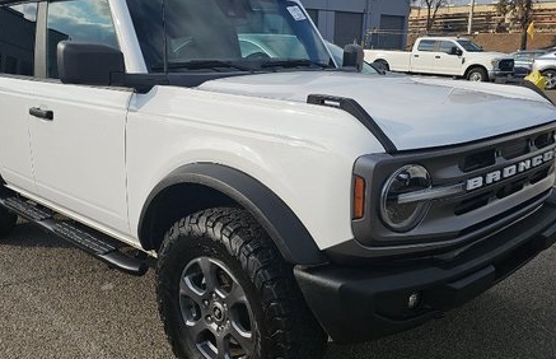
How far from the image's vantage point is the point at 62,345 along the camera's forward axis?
3.02 m

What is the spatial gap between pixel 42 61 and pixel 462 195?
8.98 feet

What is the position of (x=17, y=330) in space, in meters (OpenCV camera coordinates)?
(-1.49, 0.86, 3.16)

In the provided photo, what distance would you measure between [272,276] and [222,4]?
199cm

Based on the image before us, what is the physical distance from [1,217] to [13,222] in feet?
0.53

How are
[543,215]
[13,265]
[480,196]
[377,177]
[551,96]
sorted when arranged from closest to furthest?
[377,177] < [480,196] < [543,215] < [13,265] < [551,96]

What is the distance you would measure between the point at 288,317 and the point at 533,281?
2488 millimetres

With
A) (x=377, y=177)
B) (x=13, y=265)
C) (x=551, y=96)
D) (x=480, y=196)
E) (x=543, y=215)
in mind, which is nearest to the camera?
(x=377, y=177)

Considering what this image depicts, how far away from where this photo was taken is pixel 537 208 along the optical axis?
3.01m

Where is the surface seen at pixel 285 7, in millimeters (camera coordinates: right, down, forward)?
(50, -1203, 4019)

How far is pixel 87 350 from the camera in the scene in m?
2.97

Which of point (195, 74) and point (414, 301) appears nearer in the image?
point (414, 301)

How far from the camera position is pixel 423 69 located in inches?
878

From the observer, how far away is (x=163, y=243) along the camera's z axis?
2.65 m

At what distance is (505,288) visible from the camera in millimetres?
3870

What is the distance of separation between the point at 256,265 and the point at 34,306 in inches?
76.3

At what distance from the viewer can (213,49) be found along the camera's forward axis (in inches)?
131

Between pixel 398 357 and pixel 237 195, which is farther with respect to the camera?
pixel 398 357

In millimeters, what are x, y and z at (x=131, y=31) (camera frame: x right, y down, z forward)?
(-782, -791, 3030)

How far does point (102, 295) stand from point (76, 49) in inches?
68.1

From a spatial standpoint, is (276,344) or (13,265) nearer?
(276,344)

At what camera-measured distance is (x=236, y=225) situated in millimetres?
2328

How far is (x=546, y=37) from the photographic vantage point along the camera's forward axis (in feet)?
159
